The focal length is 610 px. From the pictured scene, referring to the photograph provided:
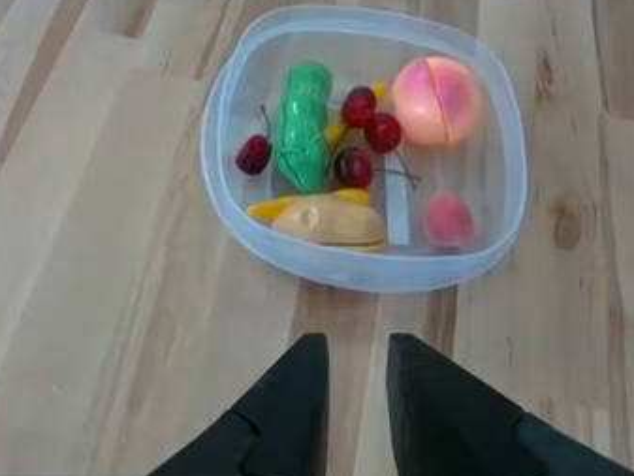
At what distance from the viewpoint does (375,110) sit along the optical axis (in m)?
0.361

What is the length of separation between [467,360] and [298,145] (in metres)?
0.146

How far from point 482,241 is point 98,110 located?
238 mm

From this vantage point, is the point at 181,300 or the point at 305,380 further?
the point at 181,300

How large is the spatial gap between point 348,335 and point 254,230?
7.4 cm

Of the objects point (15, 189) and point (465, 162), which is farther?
point (465, 162)

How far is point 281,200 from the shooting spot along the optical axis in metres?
0.316

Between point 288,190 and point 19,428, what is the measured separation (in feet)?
0.601

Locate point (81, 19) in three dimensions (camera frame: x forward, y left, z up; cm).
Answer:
(39.6, 15.2, 14.1)

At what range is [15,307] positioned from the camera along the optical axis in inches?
11.90

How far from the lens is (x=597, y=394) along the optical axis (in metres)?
0.321

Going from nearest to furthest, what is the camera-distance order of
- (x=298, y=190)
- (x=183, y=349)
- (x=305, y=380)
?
1. (x=305, y=380)
2. (x=183, y=349)
3. (x=298, y=190)

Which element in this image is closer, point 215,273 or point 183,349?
point 183,349

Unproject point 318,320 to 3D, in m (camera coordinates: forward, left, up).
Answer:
(0.320, -0.001, -0.044)

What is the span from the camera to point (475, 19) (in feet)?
1.466

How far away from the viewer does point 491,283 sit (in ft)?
1.131

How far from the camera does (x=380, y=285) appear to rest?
29.2 centimetres

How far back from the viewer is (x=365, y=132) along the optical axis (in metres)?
0.355

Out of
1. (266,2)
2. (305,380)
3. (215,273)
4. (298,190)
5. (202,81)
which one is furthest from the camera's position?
(266,2)

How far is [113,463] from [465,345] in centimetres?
18.6

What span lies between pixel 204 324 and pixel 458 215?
0.151 m

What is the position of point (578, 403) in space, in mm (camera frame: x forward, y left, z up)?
(318, -138, -87)

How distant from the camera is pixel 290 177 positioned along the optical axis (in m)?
0.332
